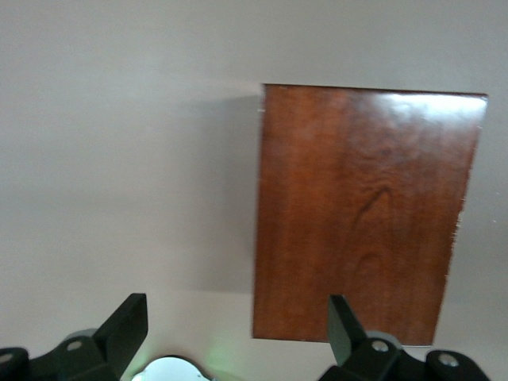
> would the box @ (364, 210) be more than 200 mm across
yes
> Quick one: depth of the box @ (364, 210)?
about 384 mm
